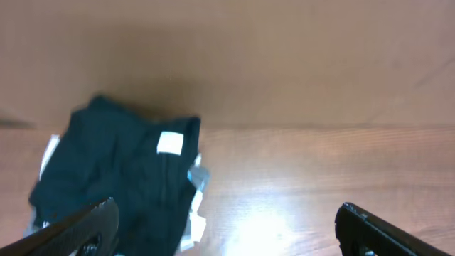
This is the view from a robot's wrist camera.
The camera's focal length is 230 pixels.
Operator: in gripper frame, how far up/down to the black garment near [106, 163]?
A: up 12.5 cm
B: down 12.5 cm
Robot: B
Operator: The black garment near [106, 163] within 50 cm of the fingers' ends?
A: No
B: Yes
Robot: B
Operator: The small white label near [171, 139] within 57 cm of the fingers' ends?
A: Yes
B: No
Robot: A
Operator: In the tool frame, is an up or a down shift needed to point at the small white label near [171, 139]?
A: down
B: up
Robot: A
